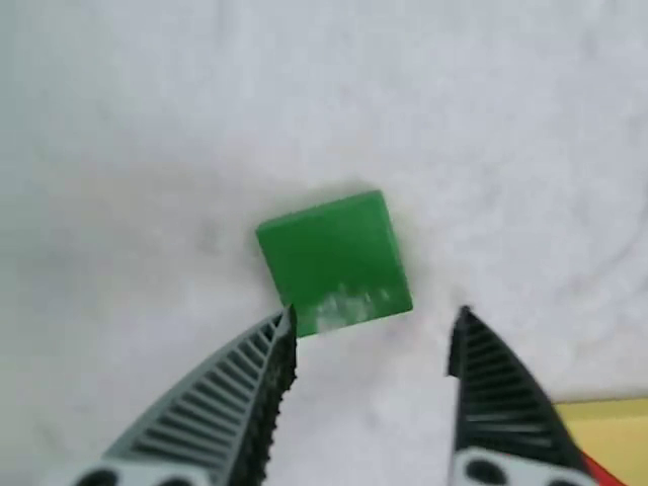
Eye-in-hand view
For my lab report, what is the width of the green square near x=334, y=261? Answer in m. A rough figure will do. 0.04 m.
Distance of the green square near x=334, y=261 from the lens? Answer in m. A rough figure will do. 0.13 m.
